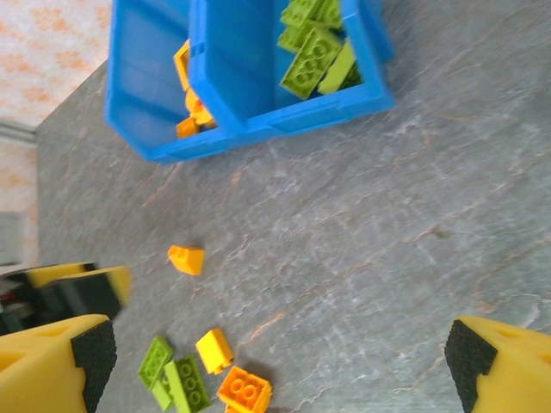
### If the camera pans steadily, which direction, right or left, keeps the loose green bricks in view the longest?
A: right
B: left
B

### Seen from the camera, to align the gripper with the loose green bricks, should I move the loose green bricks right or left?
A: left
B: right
B

